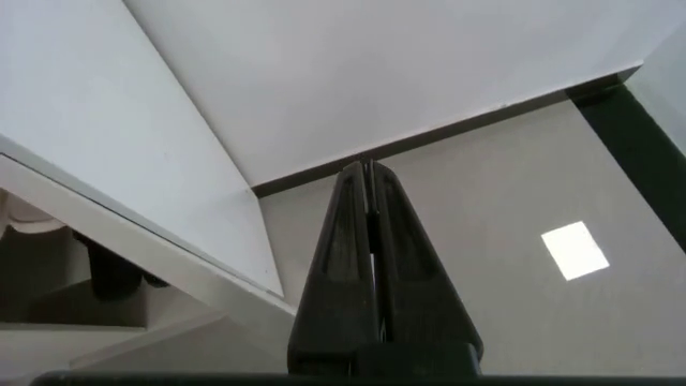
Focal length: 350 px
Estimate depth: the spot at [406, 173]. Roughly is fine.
Along the camera's viewing axis, the spot at [406, 173] is 88 centimetres out.
